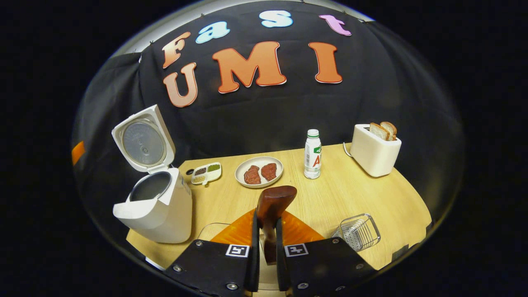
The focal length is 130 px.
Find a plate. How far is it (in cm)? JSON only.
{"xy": [259, 161], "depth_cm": 62.4}
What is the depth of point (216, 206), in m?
0.41
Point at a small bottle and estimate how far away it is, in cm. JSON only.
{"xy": [312, 147], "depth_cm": 40.1}
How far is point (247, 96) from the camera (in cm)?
62.0
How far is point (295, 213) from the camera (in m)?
0.33
